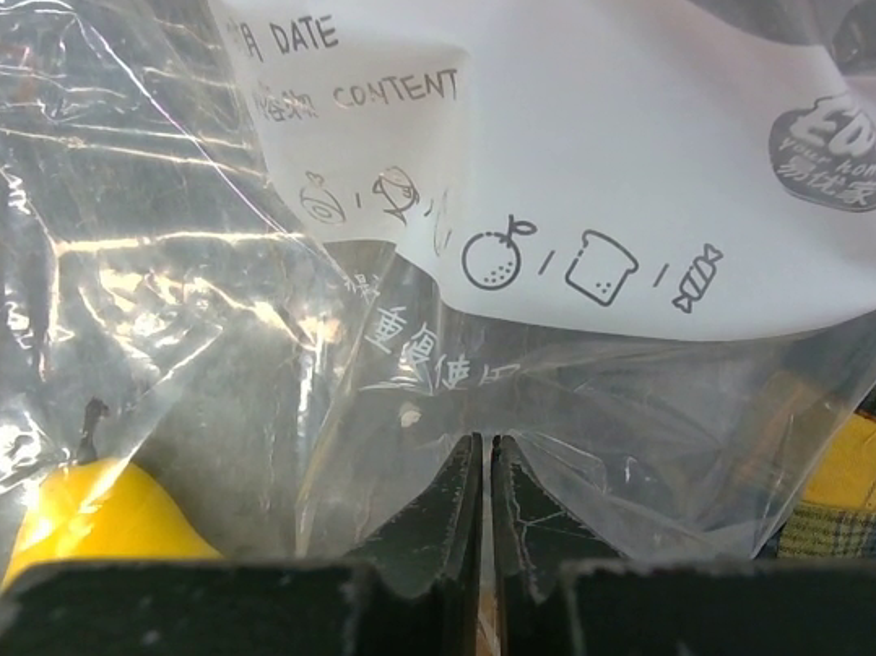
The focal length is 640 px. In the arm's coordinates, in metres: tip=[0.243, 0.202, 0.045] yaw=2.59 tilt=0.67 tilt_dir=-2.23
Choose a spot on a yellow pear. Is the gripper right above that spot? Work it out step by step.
Yellow pear: pixel (98, 509)
Spot straight below the gripper: (475, 400)
Error right in the image ~ -0.098 m
Error up in the image ~ -0.020 m
Image right, in the arm's axes = (cos(yaw), sin(yaw)) = (cos(2.59), sin(2.59)) = (-0.852, 0.524)
Image up, in the arm's axes = (-sin(yaw), cos(yaw)) = (-0.524, -0.852)
Move = error right * image right + error up * image up = -0.098 * (-0.852, 0.524) + (-0.020) * (-0.524, -0.852) = (0.094, -0.034) m
Goal = tip + move = (0.243, 0.202) + (0.094, -0.034) = (0.337, 0.168) m
Distance to move = sqrt(0.094**2 + (-0.034)**2) = 0.100 m
Lined up (within 0.02 m)? 0.100 >= 0.02, so no
